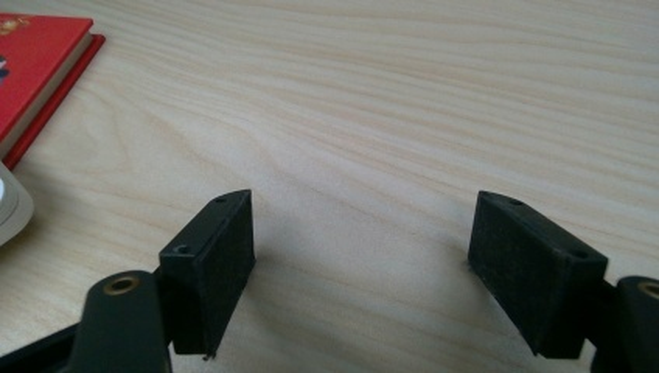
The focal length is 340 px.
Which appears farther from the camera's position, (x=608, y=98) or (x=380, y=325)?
(x=608, y=98)

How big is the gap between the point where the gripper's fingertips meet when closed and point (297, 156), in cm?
3.0

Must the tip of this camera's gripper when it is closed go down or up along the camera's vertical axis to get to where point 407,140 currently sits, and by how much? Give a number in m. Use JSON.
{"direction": "up", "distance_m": 0.024}

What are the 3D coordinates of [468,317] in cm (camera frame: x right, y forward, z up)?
(3.9, 9.5, -3.7)

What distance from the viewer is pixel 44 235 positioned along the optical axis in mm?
110

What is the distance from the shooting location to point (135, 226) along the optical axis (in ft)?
0.364

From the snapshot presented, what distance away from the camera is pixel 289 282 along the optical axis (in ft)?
0.330

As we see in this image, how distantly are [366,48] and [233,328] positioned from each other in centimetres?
12.8

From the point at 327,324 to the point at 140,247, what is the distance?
0.208 ft

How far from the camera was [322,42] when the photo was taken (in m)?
0.158

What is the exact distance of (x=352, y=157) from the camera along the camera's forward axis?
0.407 ft

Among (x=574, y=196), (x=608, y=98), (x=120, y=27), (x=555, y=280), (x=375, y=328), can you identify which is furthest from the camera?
(x=120, y=27)

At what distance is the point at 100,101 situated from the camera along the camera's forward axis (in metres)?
0.140

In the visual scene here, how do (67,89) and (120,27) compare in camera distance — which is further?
(120,27)

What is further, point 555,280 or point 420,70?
point 420,70

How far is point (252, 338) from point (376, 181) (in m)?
0.063

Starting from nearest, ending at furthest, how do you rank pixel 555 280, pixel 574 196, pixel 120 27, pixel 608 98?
pixel 555 280, pixel 574 196, pixel 608 98, pixel 120 27

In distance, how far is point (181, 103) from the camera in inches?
5.48

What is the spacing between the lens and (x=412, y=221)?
111 mm

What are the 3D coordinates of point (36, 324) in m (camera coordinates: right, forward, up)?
(-0.083, 0.095, -0.039)

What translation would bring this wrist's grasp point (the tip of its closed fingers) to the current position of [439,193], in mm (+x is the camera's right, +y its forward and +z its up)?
(29, 3, 4)

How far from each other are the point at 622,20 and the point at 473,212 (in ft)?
0.456

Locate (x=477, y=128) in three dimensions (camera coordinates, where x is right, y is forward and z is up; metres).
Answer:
(0.058, 0.130, 0.022)

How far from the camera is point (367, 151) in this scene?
12.5cm

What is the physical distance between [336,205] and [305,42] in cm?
8.7

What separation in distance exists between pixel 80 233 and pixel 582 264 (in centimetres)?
13.5

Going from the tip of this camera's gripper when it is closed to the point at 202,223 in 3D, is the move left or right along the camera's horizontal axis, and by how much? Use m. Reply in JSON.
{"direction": "left", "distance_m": 0.036}
